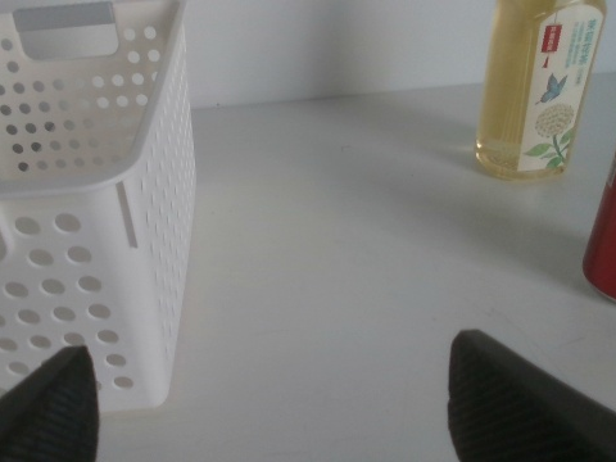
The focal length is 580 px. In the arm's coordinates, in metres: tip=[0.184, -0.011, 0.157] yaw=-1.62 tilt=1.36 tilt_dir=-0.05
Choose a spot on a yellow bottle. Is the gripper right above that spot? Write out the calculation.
Yellow bottle: at (546, 30)
Going straight down, the gripper lands: below the image
Offset right in the image: about 0.183 m
Offset up in the image: about 0.302 m
Image right, in the arm's axes = (cos(yaw), sin(yaw)) = (cos(-1.62), sin(-1.62)) = (-0.049, -0.999)
Image up, in the arm's axes = (-sin(yaw), cos(yaw)) = (0.999, -0.049)
Move = offset right * image right + offset up * image up = 0.183 * (-0.049, -0.999) + 0.302 * (0.999, -0.049) = (0.293, -0.198) m
New position = tip + move = (0.184, -0.011) + (0.293, -0.198) = (0.477, -0.209) m
Distance to move = sqrt(0.293^2 + (-0.198)^2) = 0.354 m
Lined up (within 0.02 m)? 0.354 >= 0.02, so no
